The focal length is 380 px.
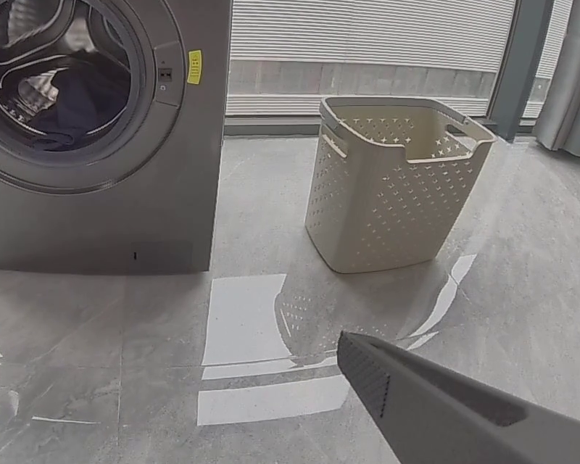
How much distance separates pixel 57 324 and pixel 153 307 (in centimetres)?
20.0

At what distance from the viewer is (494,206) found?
4.370 ft

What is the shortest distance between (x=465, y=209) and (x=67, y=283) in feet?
3.942

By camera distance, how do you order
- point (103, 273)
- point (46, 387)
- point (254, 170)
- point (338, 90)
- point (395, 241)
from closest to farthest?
point (46, 387)
point (103, 273)
point (395, 241)
point (254, 170)
point (338, 90)

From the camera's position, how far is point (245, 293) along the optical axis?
842 mm

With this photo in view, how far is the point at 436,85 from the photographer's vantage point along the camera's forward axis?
66.70 inches

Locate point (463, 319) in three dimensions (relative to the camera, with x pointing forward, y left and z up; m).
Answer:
(0.907, -0.409, -0.209)

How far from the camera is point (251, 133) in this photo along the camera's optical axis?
1437 mm

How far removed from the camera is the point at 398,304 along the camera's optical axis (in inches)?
35.80

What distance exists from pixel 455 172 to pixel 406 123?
0.783ft

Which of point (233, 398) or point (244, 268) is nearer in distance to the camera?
point (233, 398)

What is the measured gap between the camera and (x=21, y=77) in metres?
0.488

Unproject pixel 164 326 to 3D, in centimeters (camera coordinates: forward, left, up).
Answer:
(72.8, 23.7, -19.5)

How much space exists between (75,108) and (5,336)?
0.473 meters

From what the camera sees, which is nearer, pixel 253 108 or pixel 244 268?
pixel 244 268

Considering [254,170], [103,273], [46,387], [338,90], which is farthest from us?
[338,90]

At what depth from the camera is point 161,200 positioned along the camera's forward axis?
0.679m

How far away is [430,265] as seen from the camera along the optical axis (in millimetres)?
1031

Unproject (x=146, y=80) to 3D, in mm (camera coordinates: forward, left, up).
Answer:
(527, 217, 236)

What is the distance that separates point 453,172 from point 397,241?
0.198 metres

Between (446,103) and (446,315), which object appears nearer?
(446,315)

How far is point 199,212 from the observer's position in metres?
0.724

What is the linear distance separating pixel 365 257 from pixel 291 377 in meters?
0.334
